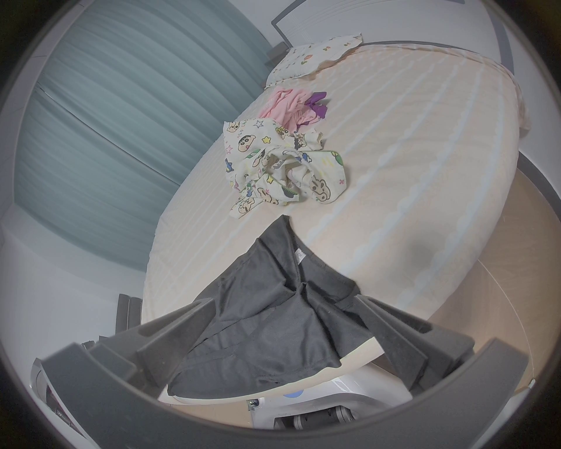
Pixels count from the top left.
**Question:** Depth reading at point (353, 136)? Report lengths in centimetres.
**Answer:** 26.9 centimeters

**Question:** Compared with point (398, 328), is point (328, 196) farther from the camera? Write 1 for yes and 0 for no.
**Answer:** 1

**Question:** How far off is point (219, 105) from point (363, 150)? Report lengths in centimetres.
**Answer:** 151.8 centimeters

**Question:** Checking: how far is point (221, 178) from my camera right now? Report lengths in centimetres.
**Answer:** 58.2 centimeters

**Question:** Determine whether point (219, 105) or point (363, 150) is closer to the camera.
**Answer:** point (363, 150)

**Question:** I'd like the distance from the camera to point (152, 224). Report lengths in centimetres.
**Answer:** 152.7 centimeters

